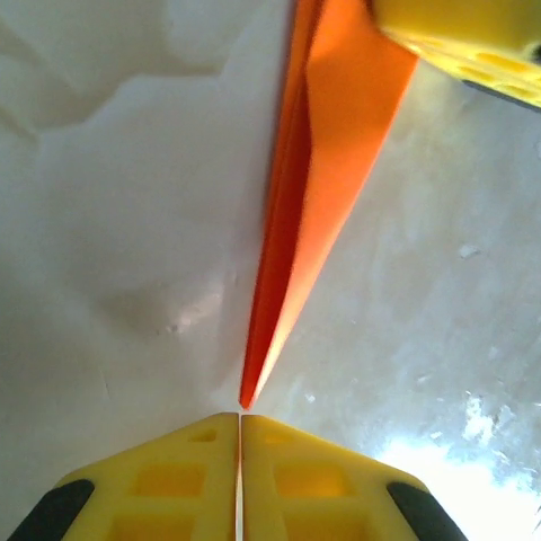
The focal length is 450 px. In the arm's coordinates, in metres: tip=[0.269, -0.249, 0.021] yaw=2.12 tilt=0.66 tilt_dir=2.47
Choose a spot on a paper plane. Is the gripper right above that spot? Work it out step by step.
Paper plane: at (317, 192)
Spot straight below the gripper: (220, 419)
Gap right in the image ~ 0.021 m
Gap up in the image ~ 0.050 m
Image right, in the arm's axes = (cos(yaw), sin(yaw)) = (cos(2.12), sin(2.12)) = (-0.522, 0.853)
Image up, in the arm's axes = (-sin(yaw), cos(yaw)) = (-0.853, -0.522)
Move = gap right * image right + gap up * image up = 0.021 * (-0.522, 0.853) + 0.050 * (-0.853, -0.522) = (-0.054, -0.008) m
New position = tip + move = (0.269, -0.249) + (-0.054, -0.008) = (0.215, -0.257) m
Length of the move = sqrt((-0.054)**2 + (-0.008)**2) = 0.055 m
Lined up (within 0.02 m)? 0.055 >= 0.02, so no
